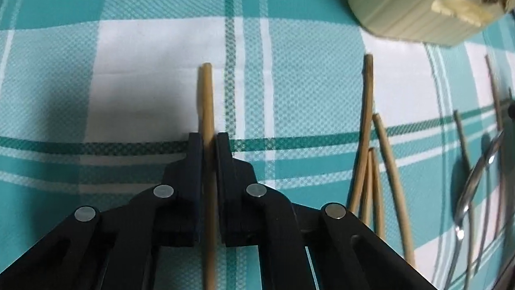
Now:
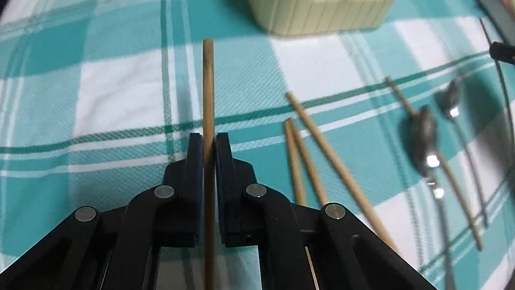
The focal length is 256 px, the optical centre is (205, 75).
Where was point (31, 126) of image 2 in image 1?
[21, 109]
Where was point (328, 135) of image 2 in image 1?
[401, 171]
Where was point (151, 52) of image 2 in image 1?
[209, 19]
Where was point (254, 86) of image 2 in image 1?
[342, 98]
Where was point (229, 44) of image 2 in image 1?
[317, 31]
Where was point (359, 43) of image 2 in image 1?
[438, 62]
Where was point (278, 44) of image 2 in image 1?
[370, 42]
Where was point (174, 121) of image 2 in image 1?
[239, 136]
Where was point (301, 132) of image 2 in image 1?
[380, 165]
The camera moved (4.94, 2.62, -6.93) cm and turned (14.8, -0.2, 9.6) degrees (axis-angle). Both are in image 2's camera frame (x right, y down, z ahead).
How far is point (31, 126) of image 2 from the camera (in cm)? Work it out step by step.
Same point in image 1: (21, 109)
Lens distortion: too large to triangulate
Estimated depth ≈ 18.6 cm
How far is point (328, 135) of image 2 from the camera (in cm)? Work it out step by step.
Same point in image 1: (401, 171)
Lens distortion: too large to triangulate
Estimated depth ≈ 17.7 cm
